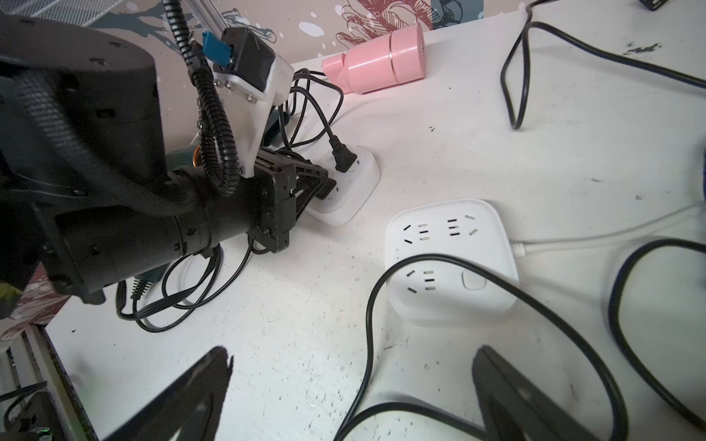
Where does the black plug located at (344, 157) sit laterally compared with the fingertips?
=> 1.0 centimeters left.
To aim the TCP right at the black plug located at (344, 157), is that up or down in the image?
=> Up.
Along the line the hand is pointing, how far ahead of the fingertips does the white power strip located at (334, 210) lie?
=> 19.0 centimeters.
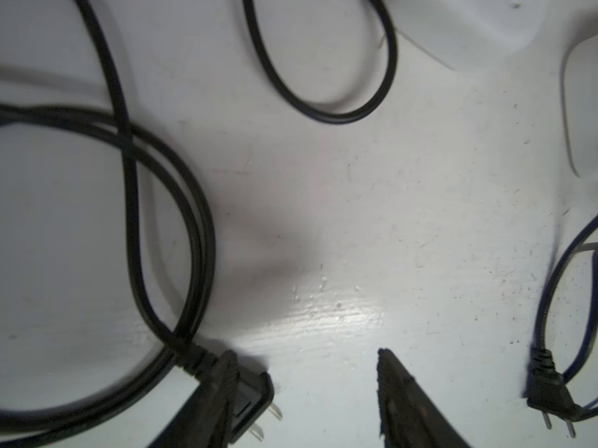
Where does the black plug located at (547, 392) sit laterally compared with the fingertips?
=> 17.7 centimeters right.
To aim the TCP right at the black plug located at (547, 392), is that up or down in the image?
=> Down.
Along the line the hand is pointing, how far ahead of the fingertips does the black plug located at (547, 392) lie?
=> 4.8 centimeters.
